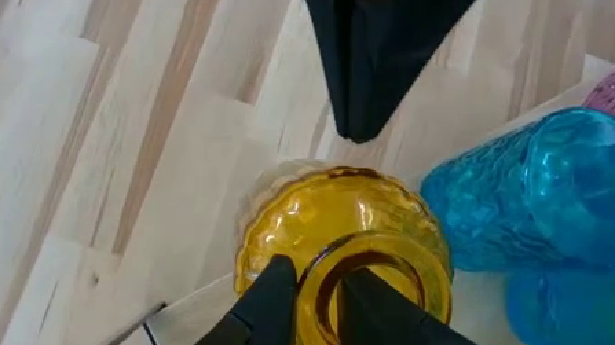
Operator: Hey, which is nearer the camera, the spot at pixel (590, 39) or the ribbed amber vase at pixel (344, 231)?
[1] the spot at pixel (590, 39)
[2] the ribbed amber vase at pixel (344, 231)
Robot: [2] the ribbed amber vase at pixel (344, 231)
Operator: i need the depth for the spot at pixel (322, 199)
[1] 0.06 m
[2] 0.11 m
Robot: [2] 0.11 m
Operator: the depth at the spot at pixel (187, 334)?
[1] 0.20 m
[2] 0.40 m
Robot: [1] 0.20 m
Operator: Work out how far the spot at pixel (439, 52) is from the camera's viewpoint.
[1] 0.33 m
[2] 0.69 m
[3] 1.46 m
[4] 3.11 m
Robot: [1] 0.33 m
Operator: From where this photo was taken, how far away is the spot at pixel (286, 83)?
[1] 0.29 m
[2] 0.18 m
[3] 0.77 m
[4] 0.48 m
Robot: [1] 0.29 m
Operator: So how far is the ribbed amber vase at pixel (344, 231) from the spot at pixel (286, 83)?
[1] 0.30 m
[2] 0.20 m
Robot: [2] 0.20 m
